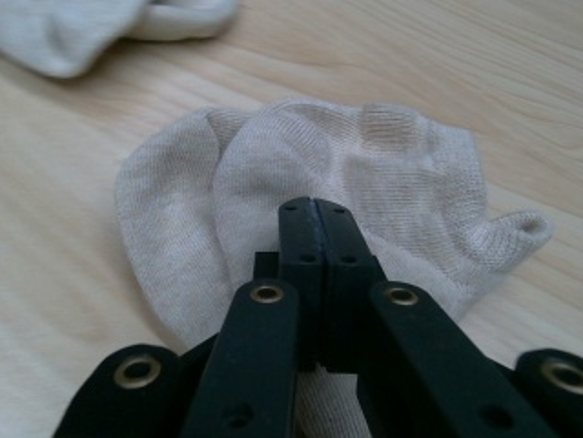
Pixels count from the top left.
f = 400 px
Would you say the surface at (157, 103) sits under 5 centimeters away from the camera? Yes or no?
no

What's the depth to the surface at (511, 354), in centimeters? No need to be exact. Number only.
11

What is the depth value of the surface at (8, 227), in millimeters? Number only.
105

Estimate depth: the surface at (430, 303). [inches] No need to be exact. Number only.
3

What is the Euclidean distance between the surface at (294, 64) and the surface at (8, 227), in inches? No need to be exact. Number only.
4

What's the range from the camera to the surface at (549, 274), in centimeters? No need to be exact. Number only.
13

